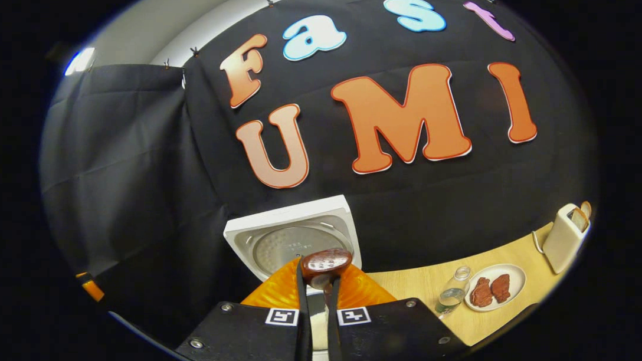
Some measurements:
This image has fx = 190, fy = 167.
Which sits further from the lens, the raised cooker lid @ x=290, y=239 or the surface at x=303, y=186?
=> surface at x=303, y=186
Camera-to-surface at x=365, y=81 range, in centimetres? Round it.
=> 45
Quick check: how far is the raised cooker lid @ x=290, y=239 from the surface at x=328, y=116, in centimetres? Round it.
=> 40
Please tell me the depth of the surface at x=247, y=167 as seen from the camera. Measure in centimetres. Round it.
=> 75
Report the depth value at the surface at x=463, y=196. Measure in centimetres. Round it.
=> 44
